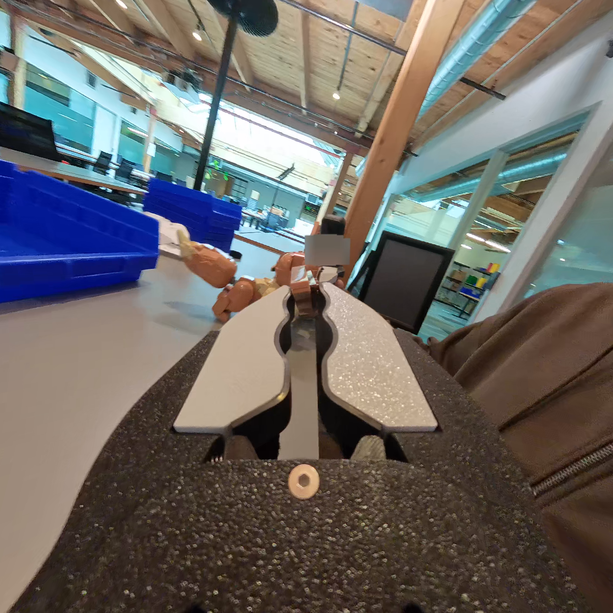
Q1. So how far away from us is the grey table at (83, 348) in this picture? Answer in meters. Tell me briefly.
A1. 0.24 m.

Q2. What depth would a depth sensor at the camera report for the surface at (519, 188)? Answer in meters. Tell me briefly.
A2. Looks like 4.06 m.

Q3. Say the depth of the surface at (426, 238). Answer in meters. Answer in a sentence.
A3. It's roughly 3.60 m from the lens.

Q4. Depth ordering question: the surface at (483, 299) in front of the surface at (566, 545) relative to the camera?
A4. nope

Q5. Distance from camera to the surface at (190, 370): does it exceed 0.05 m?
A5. yep

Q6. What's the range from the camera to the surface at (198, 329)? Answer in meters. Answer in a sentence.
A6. I'd estimate 0.34 m.

